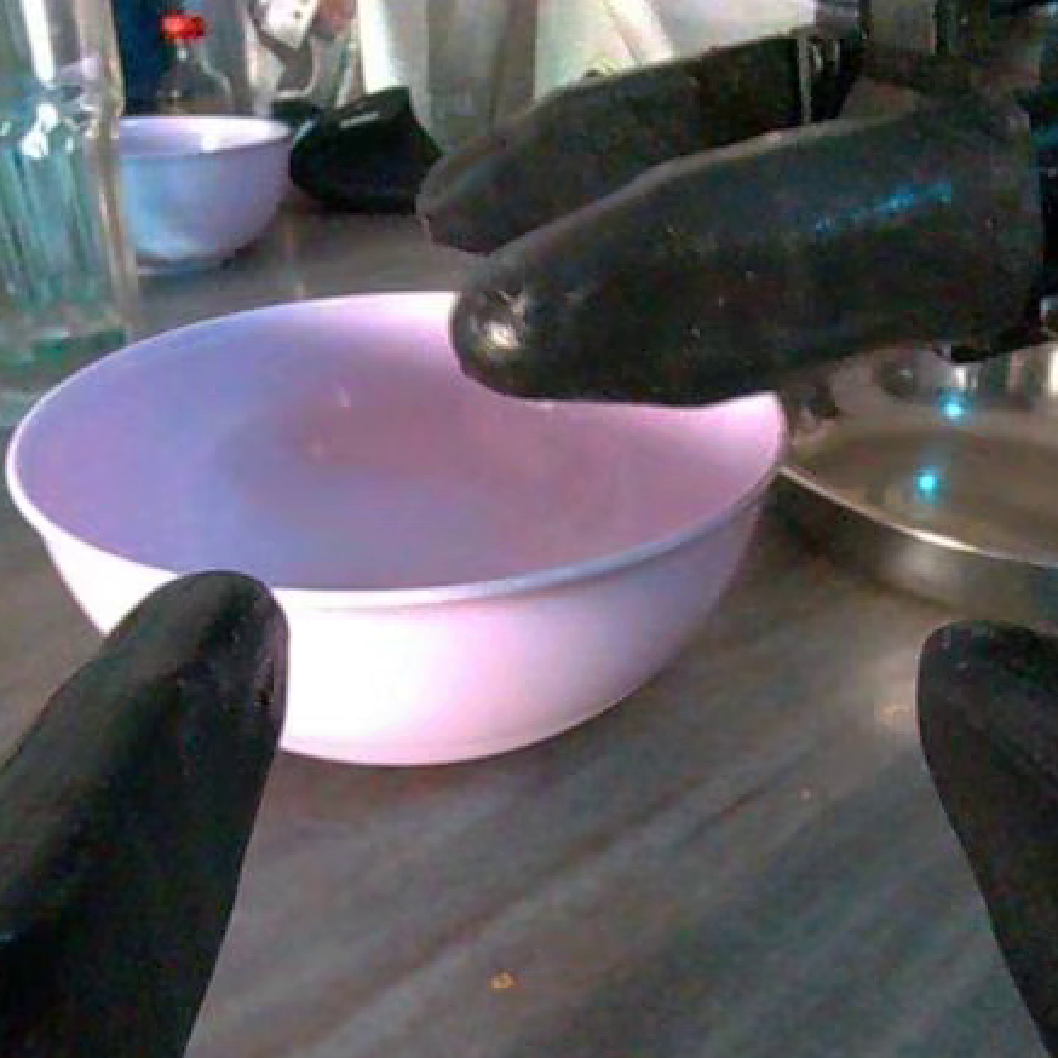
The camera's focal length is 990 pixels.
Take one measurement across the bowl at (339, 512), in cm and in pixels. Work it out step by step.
Physical size ≈ 13.1 cm
Opposite edges: (30, 415), (698, 625)
Size in the image = √((698 - 30)² + (625 - 415)²) = 700 px
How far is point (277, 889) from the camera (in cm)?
16.3
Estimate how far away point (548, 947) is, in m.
0.15
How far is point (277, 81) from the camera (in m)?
0.60
